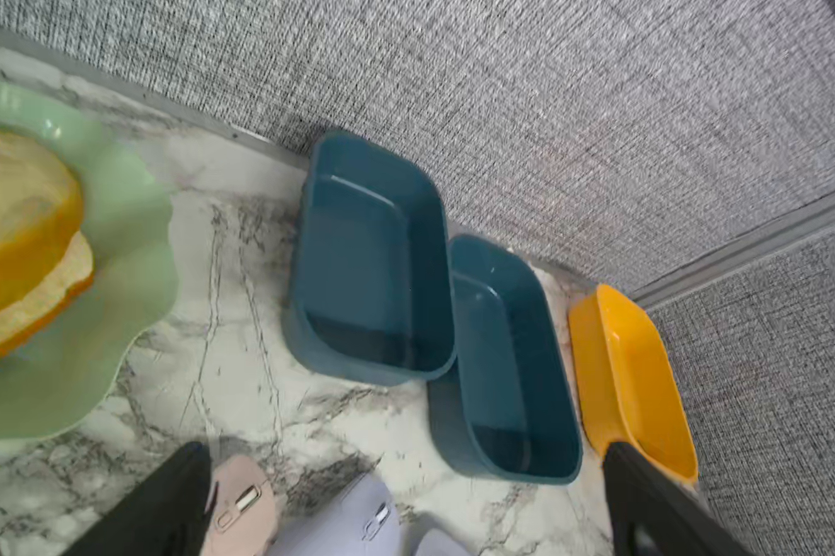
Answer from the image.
**Question:** In the camera image, which side of the hand is the pink mouse @ (241, 533) on: right or left?
**Answer:** left

**Question:** Which vertical direction, in this photo, should the gripper move to close the distance between itself and the pink mouse @ (241, 533)?
**Answer:** down

**Question:** Along the gripper's pointing axis, does a displacement of 5 centimeters bring the fingertips beyond the plane level with the lilac mouse @ (333, 551)?
**Answer:** No.

**Question:** Which way along the left-right axis of the frame is the lilac mouse @ (333, 551) from the hand?
**Answer:** left

